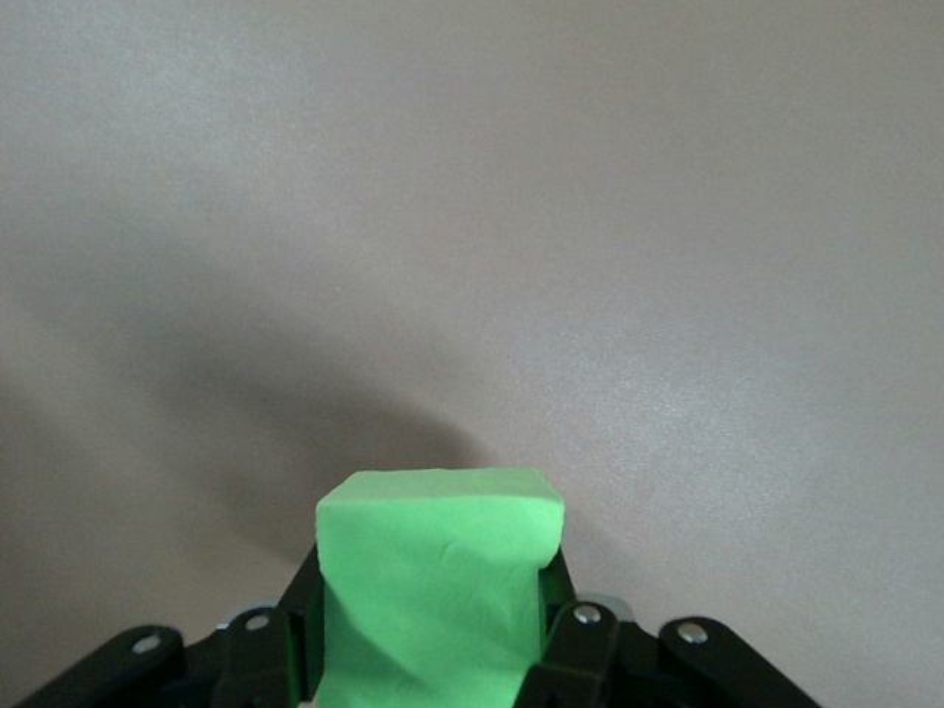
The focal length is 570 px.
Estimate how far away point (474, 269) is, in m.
0.240
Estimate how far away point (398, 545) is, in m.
0.133
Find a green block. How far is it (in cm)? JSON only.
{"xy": [434, 553], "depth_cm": 13.3}
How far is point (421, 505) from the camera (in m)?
0.133
